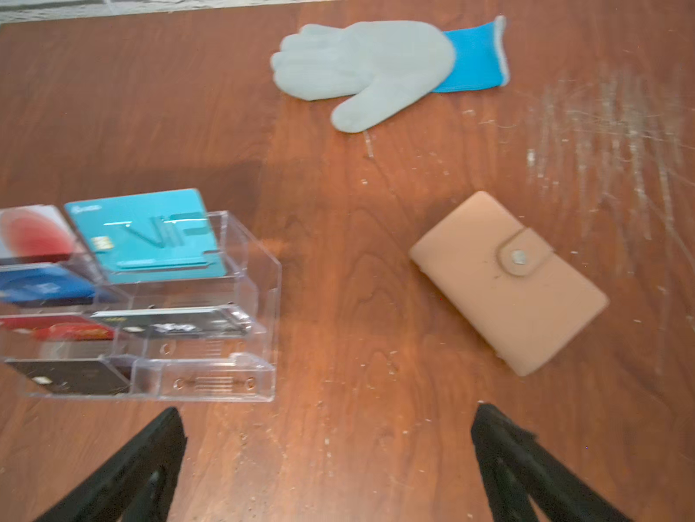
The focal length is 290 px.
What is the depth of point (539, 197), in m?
0.241
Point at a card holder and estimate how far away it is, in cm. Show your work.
Pixel: (510, 280)
Edges: (465, 317), (546, 241)
Apparent size = √((546 - 465)² + (317 - 241)²) = 111 px
Physical size ≈ 7.6 cm
Depth = focal length · physical size / apparent size = 290 · 7.6 / 111 = 19.9 cm
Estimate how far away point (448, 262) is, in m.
0.212
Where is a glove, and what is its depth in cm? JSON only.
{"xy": [361, 62], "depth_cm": 29.2}
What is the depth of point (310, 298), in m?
0.247
